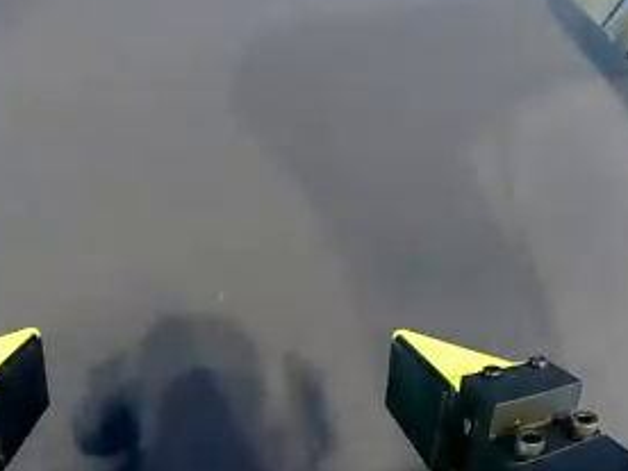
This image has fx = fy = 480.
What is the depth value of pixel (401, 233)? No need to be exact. 299mm
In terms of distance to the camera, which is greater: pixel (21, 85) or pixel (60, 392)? Pixel (21, 85)
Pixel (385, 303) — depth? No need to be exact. 282mm
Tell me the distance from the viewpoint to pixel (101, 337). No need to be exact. 244mm
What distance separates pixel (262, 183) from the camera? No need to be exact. 293mm
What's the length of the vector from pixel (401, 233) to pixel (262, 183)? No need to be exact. 92mm
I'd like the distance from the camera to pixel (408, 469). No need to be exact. 253mm
